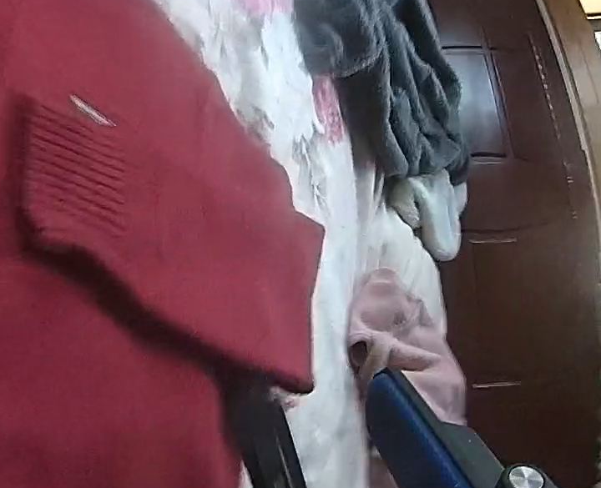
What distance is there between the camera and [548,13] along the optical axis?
4.587ft

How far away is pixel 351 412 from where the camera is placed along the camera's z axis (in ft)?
2.263

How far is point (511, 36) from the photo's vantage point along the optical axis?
134.8cm

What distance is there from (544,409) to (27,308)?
118.8 centimetres

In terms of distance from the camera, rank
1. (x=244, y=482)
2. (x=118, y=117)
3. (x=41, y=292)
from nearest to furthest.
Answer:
(x=41, y=292) < (x=118, y=117) < (x=244, y=482)

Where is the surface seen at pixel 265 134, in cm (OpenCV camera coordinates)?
(-3.0, -9.6, 44.4)

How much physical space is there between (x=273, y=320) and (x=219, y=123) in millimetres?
152

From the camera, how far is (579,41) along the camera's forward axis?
136.1 centimetres

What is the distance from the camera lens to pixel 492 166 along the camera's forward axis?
4.063ft

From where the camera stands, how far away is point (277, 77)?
504mm

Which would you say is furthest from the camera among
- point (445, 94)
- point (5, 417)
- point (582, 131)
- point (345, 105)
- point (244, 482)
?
point (582, 131)

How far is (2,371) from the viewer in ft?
0.540

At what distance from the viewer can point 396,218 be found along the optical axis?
901 mm

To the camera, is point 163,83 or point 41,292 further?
point 163,83

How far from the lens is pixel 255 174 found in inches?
16.08

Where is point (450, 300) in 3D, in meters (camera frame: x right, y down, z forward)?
(0.351, 0.129, 1.147)

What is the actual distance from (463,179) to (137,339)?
1076 millimetres

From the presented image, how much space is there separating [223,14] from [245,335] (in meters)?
0.272

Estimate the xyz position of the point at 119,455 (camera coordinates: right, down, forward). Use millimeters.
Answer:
(-84, 106, 226)

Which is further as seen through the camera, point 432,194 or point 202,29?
point 432,194

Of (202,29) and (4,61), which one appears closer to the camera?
(4,61)

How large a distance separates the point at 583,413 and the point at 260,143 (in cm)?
108.2

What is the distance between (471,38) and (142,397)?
141.3 cm
